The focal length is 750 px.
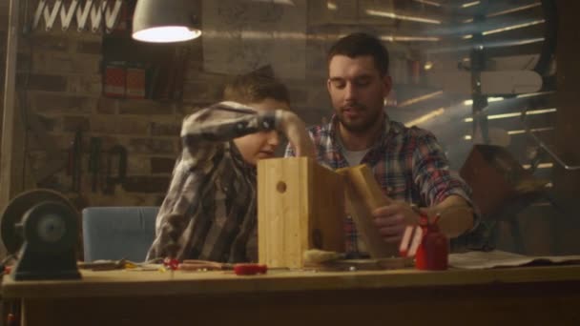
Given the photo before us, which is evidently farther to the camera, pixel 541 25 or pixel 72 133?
pixel 541 25

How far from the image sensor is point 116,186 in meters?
3.33

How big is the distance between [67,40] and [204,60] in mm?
631

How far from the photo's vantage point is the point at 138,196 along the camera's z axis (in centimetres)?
338

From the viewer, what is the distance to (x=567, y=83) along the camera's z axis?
4.10 metres

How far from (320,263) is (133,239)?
1.07 m

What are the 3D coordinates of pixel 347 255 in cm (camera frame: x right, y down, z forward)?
(13, 20, 164)

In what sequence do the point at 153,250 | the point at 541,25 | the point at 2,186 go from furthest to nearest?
the point at 541,25 > the point at 2,186 > the point at 153,250

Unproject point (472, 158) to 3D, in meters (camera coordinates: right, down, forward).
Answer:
(0.87, -0.02, 3.60)

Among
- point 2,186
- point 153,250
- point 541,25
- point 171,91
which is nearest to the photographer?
point 153,250

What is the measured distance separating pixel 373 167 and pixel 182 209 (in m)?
0.73

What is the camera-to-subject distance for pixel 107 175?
10.9 ft

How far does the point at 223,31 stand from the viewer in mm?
3600

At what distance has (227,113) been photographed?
1.71m

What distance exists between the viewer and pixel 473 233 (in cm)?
230

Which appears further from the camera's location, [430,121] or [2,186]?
[430,121]

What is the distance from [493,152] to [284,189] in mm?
2363

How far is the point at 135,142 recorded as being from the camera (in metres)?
3.38

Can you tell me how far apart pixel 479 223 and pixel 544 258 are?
2.63ft

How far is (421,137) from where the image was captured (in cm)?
239

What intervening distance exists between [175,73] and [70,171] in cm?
64

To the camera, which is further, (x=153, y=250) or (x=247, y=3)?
(x=247, y=3)

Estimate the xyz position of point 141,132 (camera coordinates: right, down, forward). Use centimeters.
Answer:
(-67, -14, 340)
